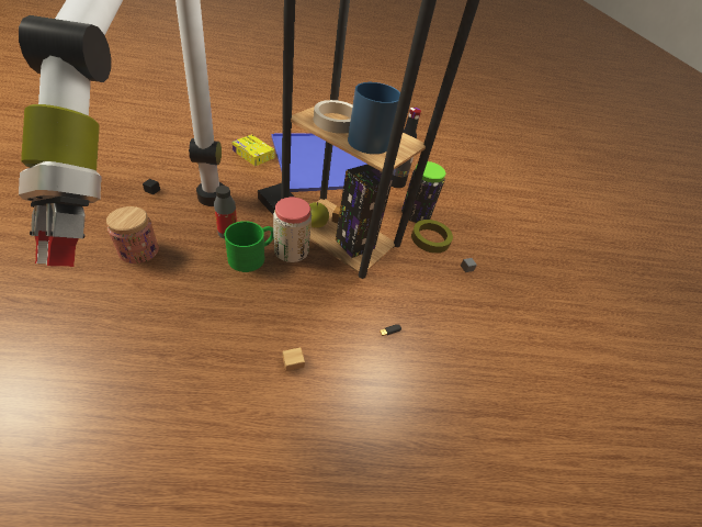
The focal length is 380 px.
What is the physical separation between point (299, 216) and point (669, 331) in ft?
3.001

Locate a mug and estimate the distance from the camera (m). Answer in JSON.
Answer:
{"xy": [372, 116], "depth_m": 0.676}

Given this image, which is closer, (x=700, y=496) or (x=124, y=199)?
(x=700, y=496)

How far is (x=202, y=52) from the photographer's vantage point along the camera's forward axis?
764 millimetres

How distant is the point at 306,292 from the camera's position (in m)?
0.841

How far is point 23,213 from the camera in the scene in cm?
88.3

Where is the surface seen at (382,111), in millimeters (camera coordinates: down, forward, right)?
(-265, 669, 55)

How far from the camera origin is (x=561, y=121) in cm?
170.9

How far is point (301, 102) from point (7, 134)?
0.907 meters

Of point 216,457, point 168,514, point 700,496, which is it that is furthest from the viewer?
point 700,496

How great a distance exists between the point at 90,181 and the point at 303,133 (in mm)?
977

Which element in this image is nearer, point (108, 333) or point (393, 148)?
point (393, 148)

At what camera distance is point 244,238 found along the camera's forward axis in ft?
2.913

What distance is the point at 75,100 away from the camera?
40.1 centimetres

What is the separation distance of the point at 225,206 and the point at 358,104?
0.374 m

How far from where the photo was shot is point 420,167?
0.814 metres

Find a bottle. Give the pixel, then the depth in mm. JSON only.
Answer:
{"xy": [224, 210], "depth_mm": 855}

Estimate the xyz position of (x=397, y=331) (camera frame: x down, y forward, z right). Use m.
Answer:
(0.140, 0.796, 0.097)

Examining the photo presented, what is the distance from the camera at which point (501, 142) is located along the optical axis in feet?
4.864
